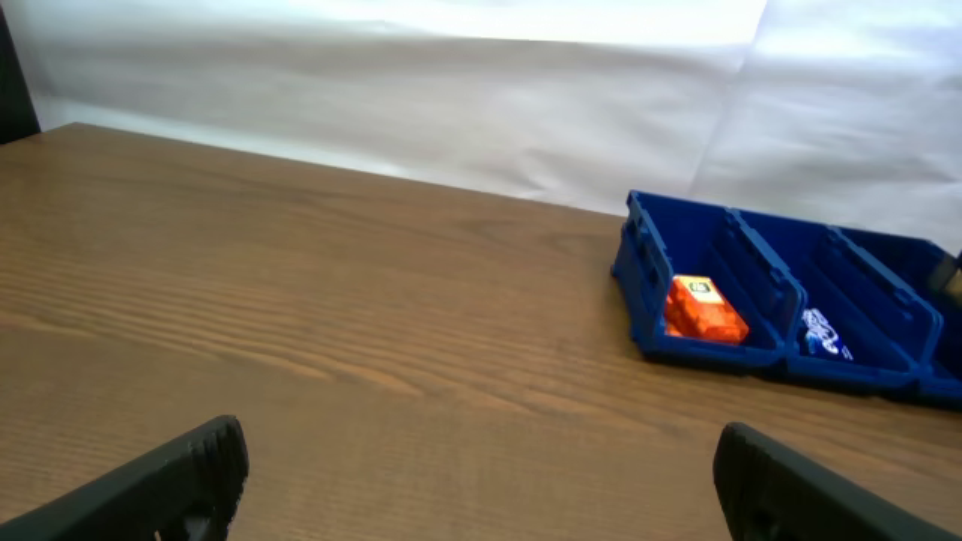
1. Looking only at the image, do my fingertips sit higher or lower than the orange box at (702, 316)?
Lower
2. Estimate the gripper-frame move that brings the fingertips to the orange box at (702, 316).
Right: 16.1cm, then down: 12.1cm, then forward: 25.6cm
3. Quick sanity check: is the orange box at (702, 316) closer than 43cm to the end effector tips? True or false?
True
